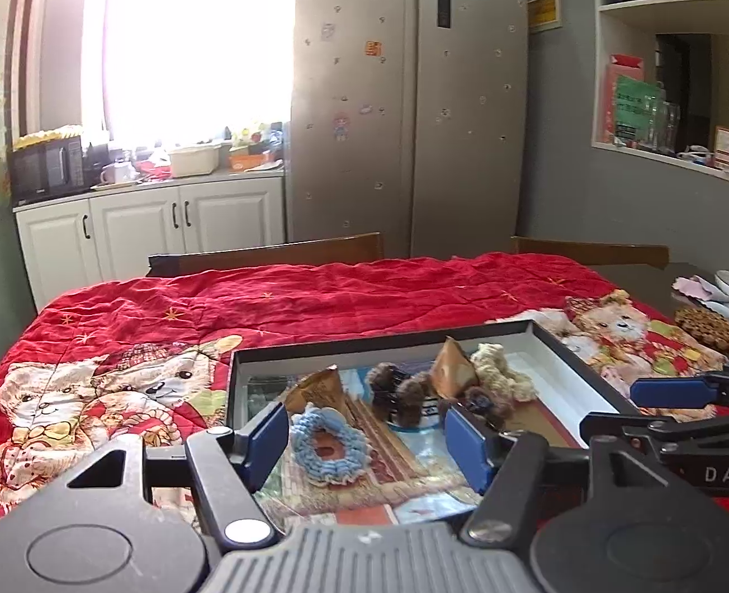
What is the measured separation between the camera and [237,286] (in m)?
0.59

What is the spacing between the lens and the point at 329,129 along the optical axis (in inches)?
53.04

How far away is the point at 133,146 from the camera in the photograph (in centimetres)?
176.9

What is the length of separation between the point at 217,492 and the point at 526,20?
5.927 ft

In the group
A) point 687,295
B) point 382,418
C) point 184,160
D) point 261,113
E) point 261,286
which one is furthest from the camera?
point 261,113

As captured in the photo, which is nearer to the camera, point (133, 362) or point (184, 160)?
point (133, 362)

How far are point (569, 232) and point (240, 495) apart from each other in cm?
157.8

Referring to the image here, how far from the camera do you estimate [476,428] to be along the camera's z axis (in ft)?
0.37

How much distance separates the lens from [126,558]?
0.151 ft

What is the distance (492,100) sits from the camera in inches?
55.73

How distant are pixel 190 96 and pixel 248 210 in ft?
2.65

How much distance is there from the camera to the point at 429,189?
4.934ft

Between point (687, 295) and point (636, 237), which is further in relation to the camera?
point (636, 237)

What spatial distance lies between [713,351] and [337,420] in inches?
20.36

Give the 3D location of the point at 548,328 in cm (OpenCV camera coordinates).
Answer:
(23.4, 3.9, 49.3)

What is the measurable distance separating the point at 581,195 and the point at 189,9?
209.3 centimetres

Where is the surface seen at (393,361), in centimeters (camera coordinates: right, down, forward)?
(2.9, 6.4, 41.0)

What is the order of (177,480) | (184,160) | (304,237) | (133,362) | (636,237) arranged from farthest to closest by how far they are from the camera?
(184,160) > (304,237) > (636,237) > (133,362) > (177,480)

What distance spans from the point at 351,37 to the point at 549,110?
80.3 cm

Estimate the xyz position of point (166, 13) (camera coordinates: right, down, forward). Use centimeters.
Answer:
(-106.0, -151.8, 165.5)

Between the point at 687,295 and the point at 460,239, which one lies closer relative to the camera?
the point at 687,295

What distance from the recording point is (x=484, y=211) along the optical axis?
62.28 inches

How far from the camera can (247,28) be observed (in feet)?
5.87
